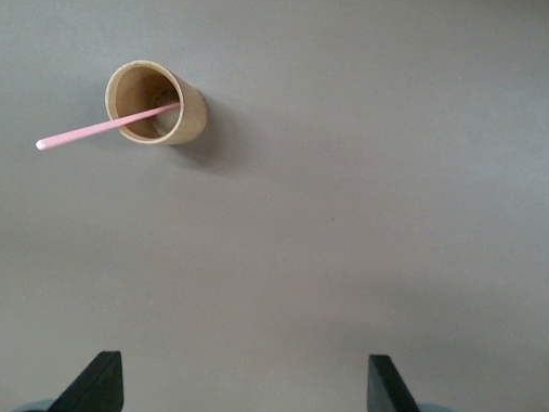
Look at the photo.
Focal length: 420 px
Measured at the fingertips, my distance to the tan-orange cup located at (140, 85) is forty centimetres.
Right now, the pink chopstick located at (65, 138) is thirty centimetres from the gripper tips.
